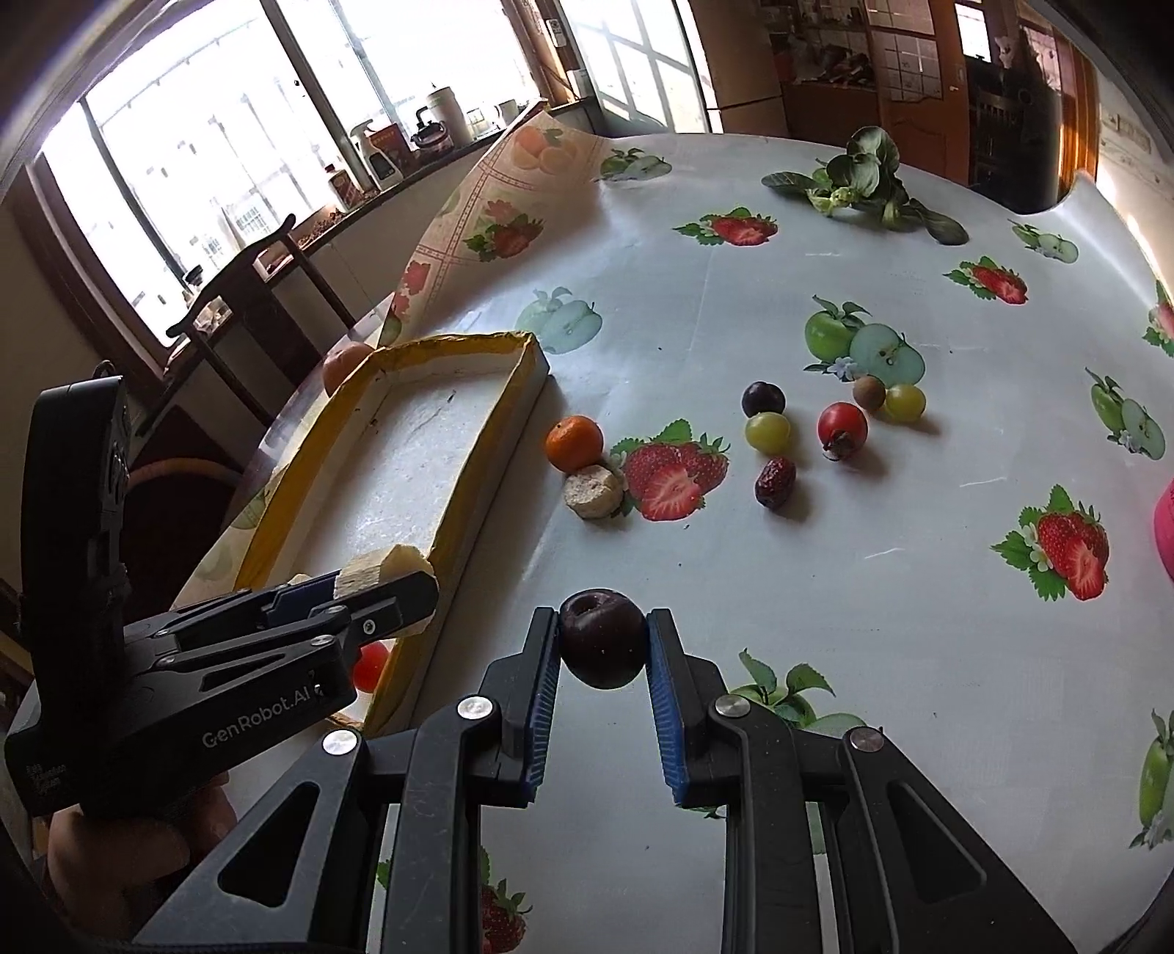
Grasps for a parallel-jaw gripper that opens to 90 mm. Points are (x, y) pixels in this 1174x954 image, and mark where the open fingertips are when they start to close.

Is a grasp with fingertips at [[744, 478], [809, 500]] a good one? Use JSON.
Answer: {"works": true}

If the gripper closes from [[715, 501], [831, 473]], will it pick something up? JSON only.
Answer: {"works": true}

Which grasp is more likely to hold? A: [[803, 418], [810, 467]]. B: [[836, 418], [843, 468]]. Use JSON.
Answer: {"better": "B", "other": "slips"}

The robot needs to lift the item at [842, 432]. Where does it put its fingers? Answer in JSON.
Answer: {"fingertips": [[803, 442], [875, 437]]}

